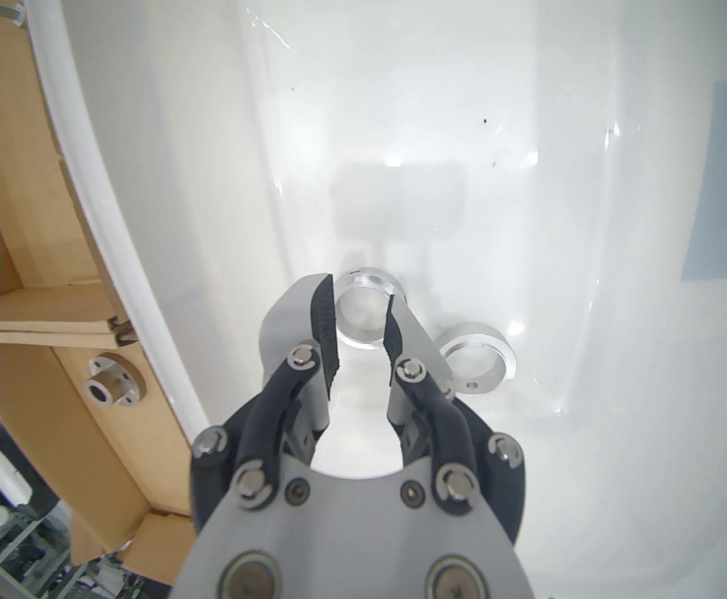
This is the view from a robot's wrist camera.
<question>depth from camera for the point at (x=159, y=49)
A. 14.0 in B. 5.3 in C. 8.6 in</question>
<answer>B</answer>
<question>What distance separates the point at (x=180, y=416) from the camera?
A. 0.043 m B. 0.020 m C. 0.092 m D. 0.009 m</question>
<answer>C</answer>
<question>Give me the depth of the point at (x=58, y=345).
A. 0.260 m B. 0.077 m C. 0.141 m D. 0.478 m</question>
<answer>C</answer>
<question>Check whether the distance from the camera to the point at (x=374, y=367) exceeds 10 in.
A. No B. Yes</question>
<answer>A</answer>
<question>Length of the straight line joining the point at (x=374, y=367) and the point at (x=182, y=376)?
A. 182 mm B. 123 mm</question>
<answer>B</answer>
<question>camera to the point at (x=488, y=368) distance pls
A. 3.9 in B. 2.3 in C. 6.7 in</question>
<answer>C</answer>
